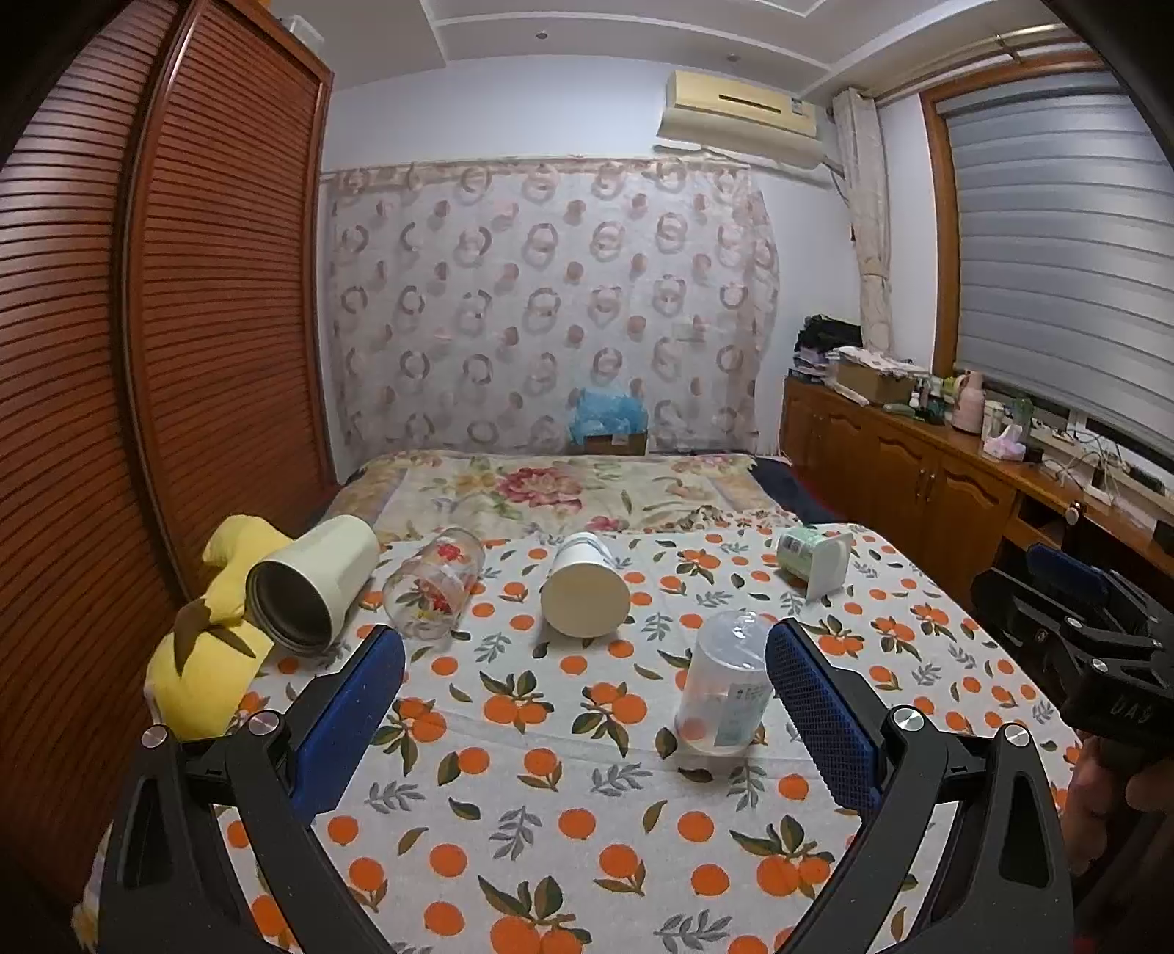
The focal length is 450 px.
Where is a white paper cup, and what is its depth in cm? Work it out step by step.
Pixel: (585, 594)
Edges: (549, 572), (630, 604)
Size in the image = √((630 − 549)² + (604 − 572)²) = 87 px
Physical size ≈ 6.9 cm
Depth = focal length × physical size ÷ size in the image = 450 × 6.9 ÷ 87 = 35.7 cm
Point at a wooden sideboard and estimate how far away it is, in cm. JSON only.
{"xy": [955, 508], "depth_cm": 111.8}
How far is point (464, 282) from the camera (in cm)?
194.3
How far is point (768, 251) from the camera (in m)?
1.960
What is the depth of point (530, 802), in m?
0.220
